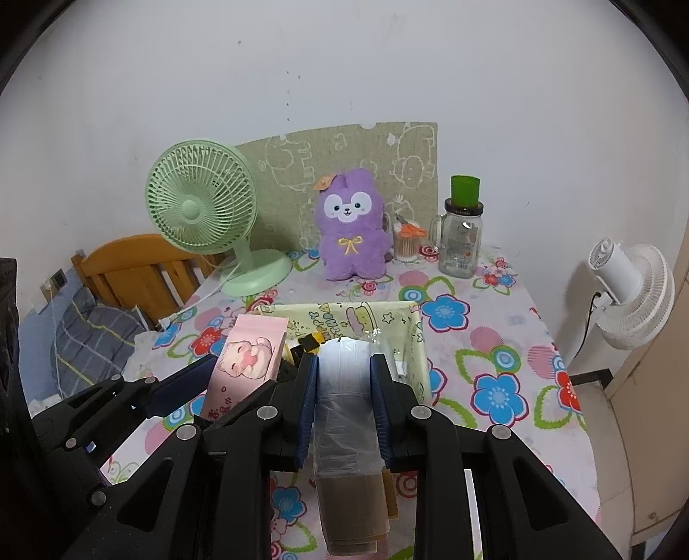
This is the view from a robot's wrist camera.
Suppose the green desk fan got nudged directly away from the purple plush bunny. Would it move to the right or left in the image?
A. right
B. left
B. left
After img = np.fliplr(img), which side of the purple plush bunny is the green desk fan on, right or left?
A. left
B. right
B. right
